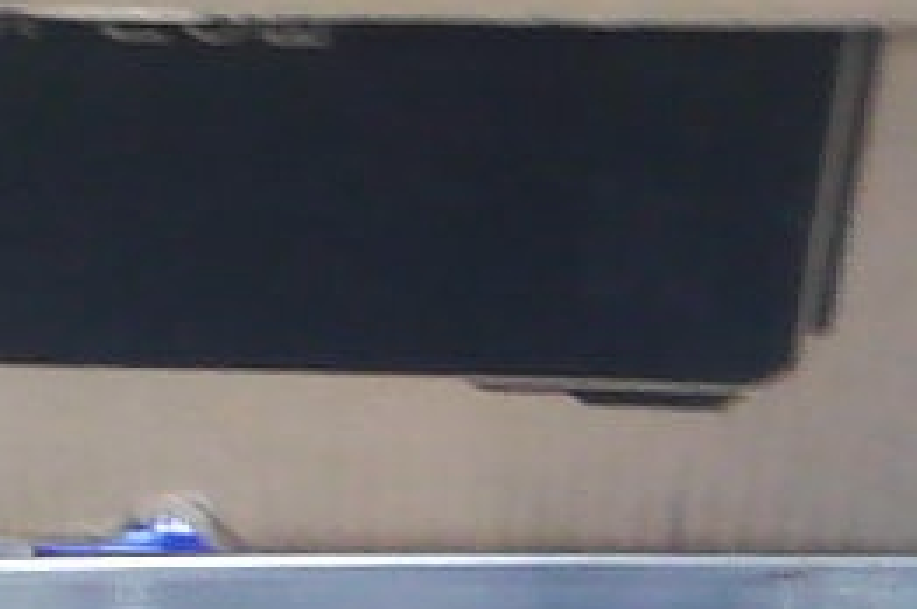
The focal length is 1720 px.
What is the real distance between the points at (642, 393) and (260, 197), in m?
0.07
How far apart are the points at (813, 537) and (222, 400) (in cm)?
11.0
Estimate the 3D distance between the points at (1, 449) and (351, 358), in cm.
6.6
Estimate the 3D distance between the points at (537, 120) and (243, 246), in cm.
5.3
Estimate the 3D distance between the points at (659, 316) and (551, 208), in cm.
2.8
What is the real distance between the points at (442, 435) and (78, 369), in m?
0.06
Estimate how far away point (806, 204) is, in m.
0.28
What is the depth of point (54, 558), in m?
0.32
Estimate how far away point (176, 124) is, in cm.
27.2
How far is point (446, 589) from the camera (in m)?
0.32
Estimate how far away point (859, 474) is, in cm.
30.4
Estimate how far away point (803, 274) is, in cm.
28.2
